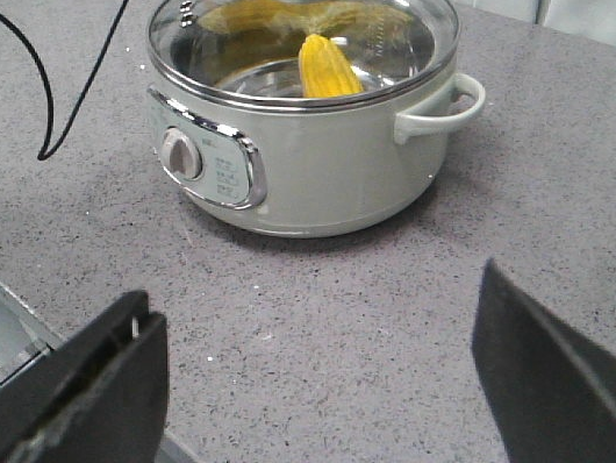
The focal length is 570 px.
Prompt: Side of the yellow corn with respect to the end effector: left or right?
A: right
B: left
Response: A

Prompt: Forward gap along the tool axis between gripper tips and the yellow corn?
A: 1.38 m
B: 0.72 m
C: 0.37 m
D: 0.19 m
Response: C

